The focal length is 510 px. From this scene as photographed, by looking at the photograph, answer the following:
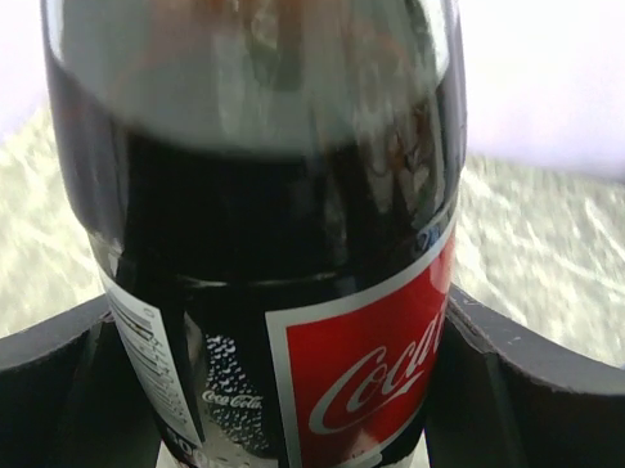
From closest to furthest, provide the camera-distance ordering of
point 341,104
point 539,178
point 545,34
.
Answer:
point 341,104 < point 545,34 < point 539,178

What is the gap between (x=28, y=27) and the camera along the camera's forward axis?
54.8 centimetres

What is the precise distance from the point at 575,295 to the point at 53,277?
0.46m

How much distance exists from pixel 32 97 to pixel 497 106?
0.53 meters

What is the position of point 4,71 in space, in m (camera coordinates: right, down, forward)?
(-0.331, -0.175, 0.533)

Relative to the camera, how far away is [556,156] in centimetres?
55.6

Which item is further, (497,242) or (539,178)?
(539,178)

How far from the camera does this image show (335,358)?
0.07 metres

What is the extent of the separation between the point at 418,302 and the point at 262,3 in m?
0.05

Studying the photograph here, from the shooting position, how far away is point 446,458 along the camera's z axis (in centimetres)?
10.5

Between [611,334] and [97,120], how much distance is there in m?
0.46

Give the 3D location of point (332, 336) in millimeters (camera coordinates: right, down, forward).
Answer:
(3, 14, 67)

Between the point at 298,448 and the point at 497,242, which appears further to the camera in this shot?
the point at 497,242

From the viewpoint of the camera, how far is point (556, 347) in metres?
0.09

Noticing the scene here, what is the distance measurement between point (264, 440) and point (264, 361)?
0.76 inches

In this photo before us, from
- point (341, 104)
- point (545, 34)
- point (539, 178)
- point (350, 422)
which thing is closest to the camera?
point (341, 104)

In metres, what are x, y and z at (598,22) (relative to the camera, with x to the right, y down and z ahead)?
(0.256, -0.189, 0.434)

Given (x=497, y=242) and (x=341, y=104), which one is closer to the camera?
(x=341, y=104)

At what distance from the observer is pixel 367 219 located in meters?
0.06

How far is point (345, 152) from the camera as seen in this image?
59 millimetres

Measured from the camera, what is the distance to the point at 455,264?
1.514ft

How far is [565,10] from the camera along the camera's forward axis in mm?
435

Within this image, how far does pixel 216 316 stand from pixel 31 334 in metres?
0.05
